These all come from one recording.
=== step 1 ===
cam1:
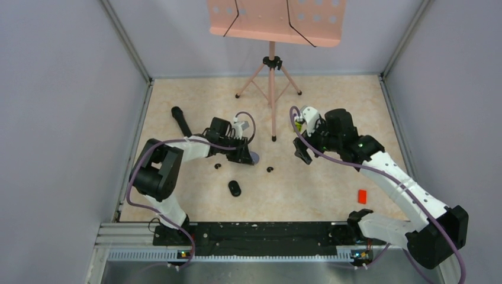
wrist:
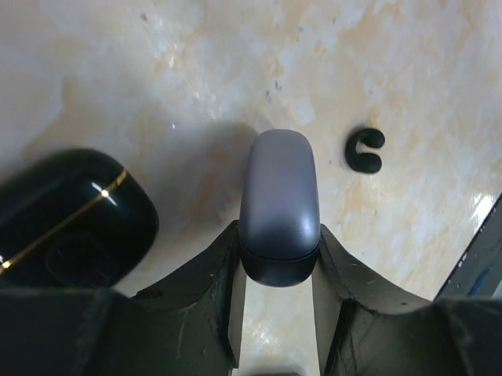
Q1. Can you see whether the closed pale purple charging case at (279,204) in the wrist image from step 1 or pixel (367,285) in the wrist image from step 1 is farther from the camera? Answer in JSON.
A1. {"value": "closed pale purple charging case at (279,204) in the wrist image from step 1"}

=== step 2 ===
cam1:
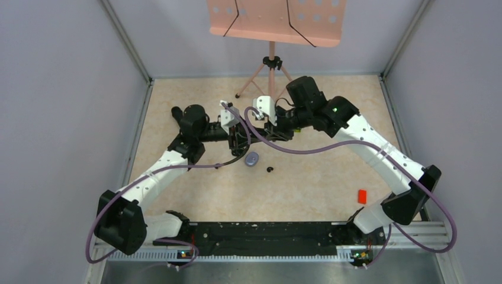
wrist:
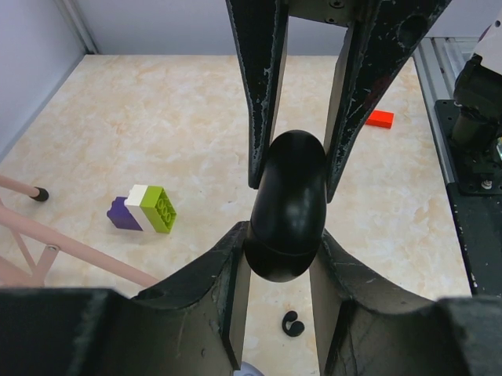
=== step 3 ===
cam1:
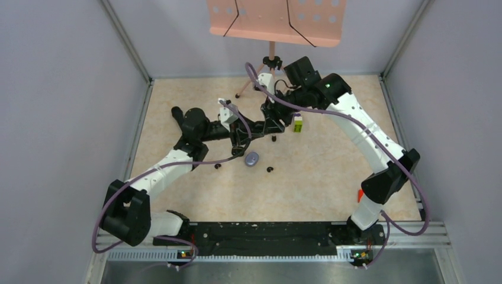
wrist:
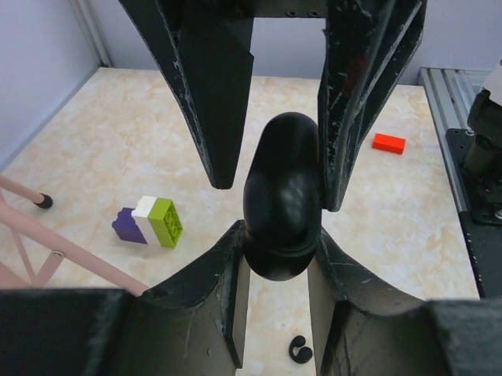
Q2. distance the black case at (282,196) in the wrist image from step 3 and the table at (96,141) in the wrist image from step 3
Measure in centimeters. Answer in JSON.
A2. {"value_cm": 58.6}

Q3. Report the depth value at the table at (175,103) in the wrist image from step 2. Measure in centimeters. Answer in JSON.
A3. {"value_cm": 64.0}

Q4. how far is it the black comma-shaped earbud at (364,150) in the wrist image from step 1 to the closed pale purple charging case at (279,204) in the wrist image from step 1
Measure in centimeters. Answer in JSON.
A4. {"value_cm": 11.1}

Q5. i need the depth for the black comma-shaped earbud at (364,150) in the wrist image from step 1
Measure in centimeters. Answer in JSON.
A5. {"value_cm": 19.5}

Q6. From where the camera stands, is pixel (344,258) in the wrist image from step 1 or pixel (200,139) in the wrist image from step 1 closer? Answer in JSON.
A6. {"value": "pixel (344,258) in the wrist image from step 1"}

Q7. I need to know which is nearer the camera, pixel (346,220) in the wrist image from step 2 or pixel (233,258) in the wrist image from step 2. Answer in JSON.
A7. {"value": "pixel (233,258) in the wrist image from step 2"}

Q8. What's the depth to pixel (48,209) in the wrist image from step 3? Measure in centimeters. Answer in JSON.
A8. {"value_cm": 51.5}

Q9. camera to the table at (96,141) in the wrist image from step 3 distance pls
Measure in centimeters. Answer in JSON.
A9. {"value_cm": 61.3}

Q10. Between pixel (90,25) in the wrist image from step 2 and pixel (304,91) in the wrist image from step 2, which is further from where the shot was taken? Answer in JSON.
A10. {"value": "pixel (90,25) in the wrist image from step 2"}

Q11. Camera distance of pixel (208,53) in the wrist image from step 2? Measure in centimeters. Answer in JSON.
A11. {"value_cm": 79.1}

